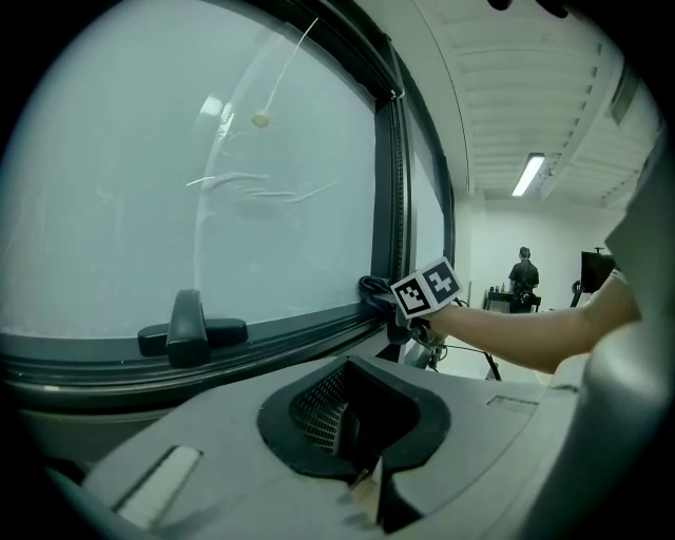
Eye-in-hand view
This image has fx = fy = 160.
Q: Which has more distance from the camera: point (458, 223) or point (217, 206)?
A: Point (458, 223).
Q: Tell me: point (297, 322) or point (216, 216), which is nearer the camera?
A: Point (216, 216).
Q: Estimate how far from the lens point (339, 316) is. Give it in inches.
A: 11.0 inches.
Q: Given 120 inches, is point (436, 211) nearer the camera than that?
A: Yes.
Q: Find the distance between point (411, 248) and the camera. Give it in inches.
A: 16.5 inches.
